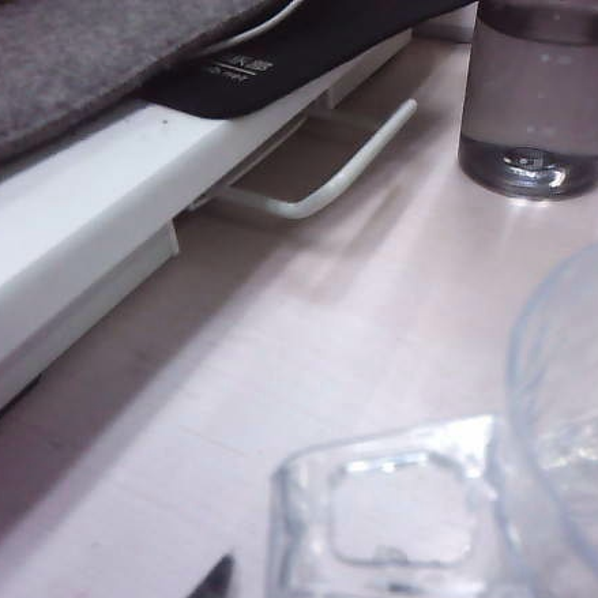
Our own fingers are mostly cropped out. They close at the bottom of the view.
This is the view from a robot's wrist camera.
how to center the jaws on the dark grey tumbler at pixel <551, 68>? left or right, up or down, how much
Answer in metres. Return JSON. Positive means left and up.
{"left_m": -0.083, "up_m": 0.049}
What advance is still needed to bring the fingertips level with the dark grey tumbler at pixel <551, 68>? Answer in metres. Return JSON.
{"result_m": 0.208}
